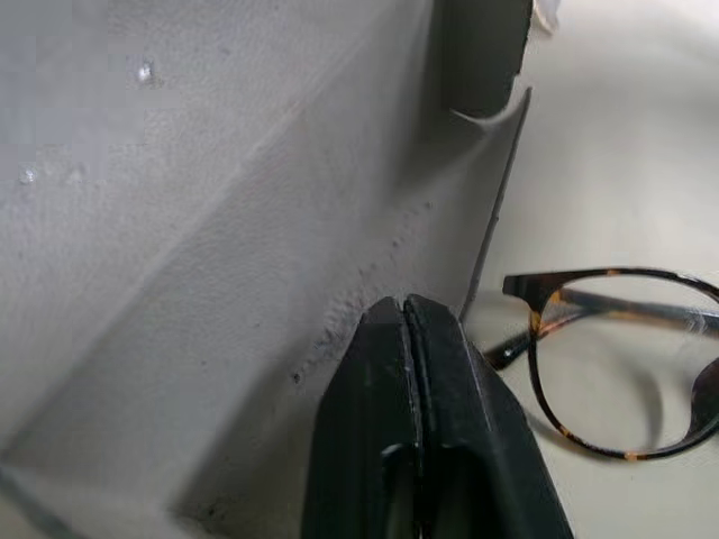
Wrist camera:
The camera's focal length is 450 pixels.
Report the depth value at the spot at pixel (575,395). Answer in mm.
131 mm
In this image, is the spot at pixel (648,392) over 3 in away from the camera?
Yes
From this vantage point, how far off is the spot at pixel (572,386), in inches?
5.2 in
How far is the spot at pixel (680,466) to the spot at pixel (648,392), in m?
0.021 m
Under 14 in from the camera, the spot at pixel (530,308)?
Yes
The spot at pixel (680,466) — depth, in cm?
12.4 cm
